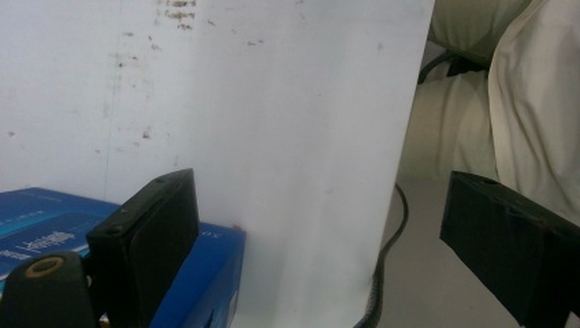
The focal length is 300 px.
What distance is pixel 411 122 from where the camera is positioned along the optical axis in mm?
426

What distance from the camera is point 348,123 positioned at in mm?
292

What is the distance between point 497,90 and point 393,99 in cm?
19.6

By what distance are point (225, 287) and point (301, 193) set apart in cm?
11.4

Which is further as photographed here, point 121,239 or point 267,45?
point 267,45

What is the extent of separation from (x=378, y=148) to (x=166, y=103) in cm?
22.0

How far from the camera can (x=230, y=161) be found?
30.7 centimetres

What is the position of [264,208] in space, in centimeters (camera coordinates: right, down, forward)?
(-2.7, 4.6, 31.0)

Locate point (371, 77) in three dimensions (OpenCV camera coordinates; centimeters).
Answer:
(7.8, -8.4, 28.4)

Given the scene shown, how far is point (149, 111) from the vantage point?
30.7cm

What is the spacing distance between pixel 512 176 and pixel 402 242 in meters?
0.696

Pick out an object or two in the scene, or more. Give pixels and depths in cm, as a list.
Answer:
- box (199,272): 22.7 cm

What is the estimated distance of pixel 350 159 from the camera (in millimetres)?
296

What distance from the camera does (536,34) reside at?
1.103 feet

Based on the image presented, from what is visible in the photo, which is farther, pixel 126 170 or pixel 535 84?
pixel 535 84

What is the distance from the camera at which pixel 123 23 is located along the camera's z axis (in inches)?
11.78

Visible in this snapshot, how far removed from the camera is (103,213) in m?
0.286

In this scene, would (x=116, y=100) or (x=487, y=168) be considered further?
(x=487, y=168)
